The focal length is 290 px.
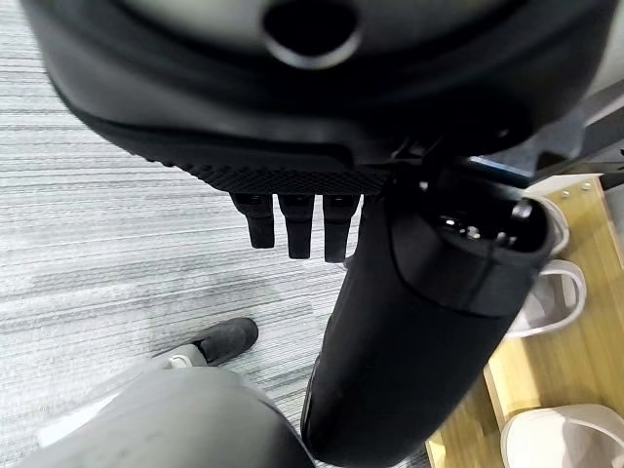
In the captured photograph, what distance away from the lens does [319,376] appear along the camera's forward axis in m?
0.08

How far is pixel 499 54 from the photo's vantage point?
0.130 ft

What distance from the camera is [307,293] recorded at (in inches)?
23.94

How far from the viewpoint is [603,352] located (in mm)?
395

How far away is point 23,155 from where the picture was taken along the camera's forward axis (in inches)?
19.18

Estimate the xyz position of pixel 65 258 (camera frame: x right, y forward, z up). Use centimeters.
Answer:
(-43.0, 49.0, -2.5)

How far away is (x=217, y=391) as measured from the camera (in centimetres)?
9.6

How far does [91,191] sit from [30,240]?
0.12 meters

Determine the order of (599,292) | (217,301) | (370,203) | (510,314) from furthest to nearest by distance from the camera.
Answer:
(217,301), (599,292), (370,203), (510,314)

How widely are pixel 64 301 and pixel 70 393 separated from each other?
146mm

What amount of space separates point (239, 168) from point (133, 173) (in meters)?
0.58

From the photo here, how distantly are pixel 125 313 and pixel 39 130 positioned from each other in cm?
34.3

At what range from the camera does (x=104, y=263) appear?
50.5cm

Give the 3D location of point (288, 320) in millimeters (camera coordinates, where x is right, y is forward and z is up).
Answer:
(-75, 586, -151)

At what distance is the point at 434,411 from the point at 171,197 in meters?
0.59

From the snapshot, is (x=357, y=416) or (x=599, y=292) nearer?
(x=357, y=416)

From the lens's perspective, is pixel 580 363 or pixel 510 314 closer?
pixel 510 314

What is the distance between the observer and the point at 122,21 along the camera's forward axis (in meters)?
0.04

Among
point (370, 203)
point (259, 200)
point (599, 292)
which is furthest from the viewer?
point (599, 292)

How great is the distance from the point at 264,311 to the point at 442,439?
1.434ft

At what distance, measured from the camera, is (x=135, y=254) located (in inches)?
20.43

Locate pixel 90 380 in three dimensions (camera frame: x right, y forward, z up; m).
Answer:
(-0.383, 0.482, -0.223)

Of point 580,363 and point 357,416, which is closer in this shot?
point 357,416
